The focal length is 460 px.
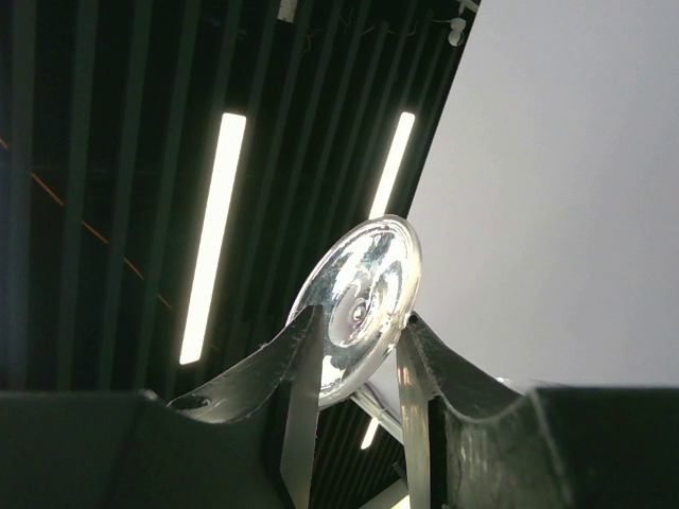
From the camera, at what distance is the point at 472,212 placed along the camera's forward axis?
0.819 metres

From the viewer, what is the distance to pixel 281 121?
6.143ft

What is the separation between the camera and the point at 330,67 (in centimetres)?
196.8

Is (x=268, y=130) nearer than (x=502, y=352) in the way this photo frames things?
No

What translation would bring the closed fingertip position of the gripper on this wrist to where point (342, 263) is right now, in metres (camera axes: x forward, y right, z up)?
(0.017, -0.005, 0.017)

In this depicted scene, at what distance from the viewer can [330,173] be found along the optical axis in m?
2.235

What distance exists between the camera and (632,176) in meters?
0.636

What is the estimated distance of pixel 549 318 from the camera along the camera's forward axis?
741 mm

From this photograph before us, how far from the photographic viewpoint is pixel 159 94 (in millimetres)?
1569

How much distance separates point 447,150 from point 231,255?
1.379 metres

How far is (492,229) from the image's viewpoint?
31.32 inches

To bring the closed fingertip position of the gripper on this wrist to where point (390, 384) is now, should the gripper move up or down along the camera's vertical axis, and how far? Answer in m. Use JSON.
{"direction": "down", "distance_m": 0.264}

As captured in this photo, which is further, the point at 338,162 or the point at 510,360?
the point at 338,162

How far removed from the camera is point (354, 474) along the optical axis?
3.706 meters

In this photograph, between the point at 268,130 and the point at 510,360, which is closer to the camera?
the point at 510,360

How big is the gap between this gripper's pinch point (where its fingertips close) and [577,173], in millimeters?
665

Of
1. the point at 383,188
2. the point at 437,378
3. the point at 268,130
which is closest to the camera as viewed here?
the point at 437,378

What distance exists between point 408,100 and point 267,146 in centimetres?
85.1

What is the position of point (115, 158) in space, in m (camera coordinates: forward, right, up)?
(1.535, -0.725, 0.312)

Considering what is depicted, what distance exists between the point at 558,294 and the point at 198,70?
1.435m

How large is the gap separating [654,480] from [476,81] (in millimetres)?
852

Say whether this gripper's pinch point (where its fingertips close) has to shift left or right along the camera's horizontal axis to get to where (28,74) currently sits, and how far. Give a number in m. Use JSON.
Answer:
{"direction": "left", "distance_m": 0.853}

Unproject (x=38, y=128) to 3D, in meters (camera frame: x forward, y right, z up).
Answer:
(1.396, -0.879, 0.369)

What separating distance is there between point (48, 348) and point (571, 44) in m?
1.806

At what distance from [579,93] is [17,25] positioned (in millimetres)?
1371

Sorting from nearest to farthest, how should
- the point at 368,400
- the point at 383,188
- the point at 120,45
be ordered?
the point at 368,400 < the point at 120,45 < the point at 383,188

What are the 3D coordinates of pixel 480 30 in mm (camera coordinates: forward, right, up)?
(775, 242, 386)
